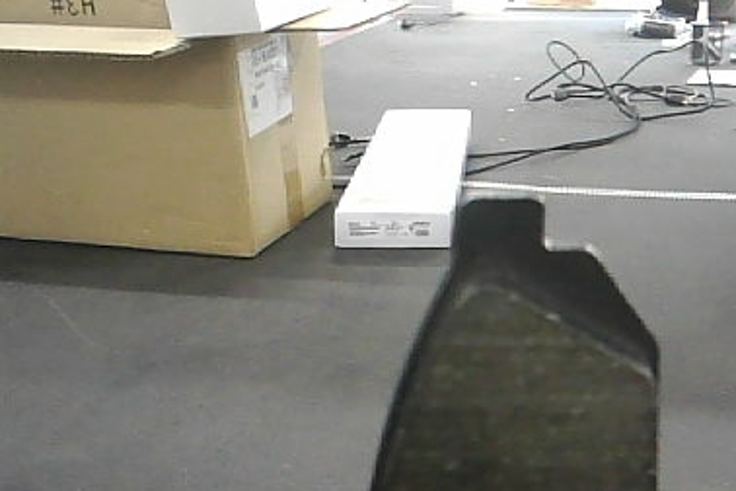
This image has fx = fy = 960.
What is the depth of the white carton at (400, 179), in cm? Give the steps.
Actual size ≈ 14.3 cm
Opposite edges: (351, 179), (464, 179)
Apparent size = 464 - 351 = 113 px
Distance from the camera = focal length * actual size / apparent size = 960 * 14.3 / 113 = 121.5 cm
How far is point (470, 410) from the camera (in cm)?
11.4
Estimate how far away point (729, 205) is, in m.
1.271
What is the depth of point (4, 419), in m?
0.764
